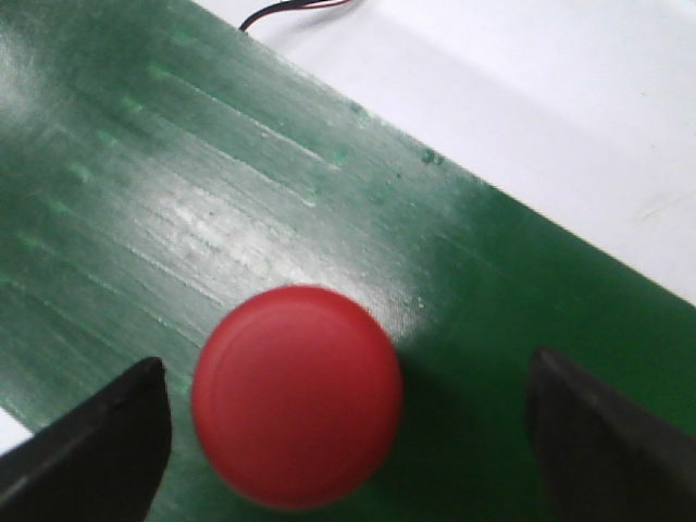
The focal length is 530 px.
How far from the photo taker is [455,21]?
270 millimetres

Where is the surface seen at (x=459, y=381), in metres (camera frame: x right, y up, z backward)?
(0.035, -0.041, -0.166)

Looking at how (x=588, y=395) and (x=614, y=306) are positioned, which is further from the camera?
(x=614, y=306)

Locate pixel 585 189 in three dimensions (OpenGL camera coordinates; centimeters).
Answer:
(11.1, 2.7, -24.8)

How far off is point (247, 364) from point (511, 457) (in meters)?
0.10

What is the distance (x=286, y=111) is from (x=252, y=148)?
0.057 feet

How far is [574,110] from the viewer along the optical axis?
10.07 inches

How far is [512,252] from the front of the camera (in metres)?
0.17

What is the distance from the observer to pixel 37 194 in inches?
7.33

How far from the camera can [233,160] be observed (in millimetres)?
184

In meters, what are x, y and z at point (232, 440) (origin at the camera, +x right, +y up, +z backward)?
(-0.022, -0.037, -0.104)

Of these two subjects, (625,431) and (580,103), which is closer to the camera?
(625,431)

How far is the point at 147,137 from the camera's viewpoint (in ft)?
0.62

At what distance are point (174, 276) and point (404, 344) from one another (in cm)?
7.8

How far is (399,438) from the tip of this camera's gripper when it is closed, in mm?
55

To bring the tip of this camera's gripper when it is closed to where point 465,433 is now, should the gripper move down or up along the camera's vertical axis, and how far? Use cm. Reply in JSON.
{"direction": "down", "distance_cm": 2.4}

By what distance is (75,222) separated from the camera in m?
0.18

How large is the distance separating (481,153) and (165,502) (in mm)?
193

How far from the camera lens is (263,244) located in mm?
177

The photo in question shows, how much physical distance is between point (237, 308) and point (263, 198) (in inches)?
2.81

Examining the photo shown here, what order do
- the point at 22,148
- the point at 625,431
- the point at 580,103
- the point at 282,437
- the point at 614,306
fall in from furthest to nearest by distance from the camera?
1. the point at 580,103
2. the point at 22,148
3. the point at 614,306
4. the point at 282,437
5. the point at 625,431

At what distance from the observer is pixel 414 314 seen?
0.559ft

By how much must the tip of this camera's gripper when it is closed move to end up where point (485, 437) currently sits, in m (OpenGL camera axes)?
(0.039, -0.025, -0.045)

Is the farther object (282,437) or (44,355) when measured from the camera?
(44,355)

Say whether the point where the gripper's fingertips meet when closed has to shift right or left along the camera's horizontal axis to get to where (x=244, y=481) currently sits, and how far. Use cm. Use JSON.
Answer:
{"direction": "left", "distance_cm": 2.2}

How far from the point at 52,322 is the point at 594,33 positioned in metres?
0.27

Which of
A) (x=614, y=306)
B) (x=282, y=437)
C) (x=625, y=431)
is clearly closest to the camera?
(x=625, y=431)
